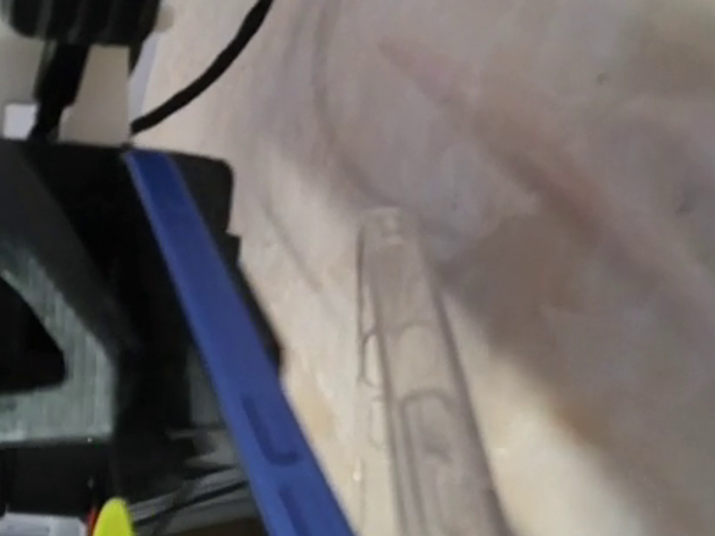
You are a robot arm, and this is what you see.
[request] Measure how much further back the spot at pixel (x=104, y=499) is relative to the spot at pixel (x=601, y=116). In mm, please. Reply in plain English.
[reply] Along the viewing axis, the spot at pixel (x=104, y=499) lies beyond the spot at pixel (x=601, y=116) by 379 mm.
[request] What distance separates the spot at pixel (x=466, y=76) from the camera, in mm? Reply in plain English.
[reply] In camera coordinates, the spot at pixel (x=466, y=76) has a depth of 221 mm.
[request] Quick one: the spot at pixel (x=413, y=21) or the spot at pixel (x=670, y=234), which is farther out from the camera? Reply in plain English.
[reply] Measured from the camera, the farther of the spot at pixel (x=670, y=234) and the spot at pixel (x=413, y=21) is the spot at pixel (x=413, y=21).
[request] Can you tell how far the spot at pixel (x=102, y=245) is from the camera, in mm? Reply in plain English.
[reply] The distance between the camera and the spot at pixel (x=102, y=245) comes out to 196 mm.
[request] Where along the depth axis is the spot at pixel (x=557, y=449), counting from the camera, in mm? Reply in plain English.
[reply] From where the picture was taken, the spot at pixel (x=557, y=449) is about 171 mm away.
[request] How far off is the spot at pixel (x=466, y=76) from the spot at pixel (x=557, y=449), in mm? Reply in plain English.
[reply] Straight-line distance, the spot at pixel (x=557, y=449) to the spot at pixel (x=466, y=76): 98 mm.
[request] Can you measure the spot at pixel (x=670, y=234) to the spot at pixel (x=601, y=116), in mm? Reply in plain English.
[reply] distance from the spot at pixel (x=670, y=234) to the spot at pixel (x=601, y=116) is roughly 32 mm
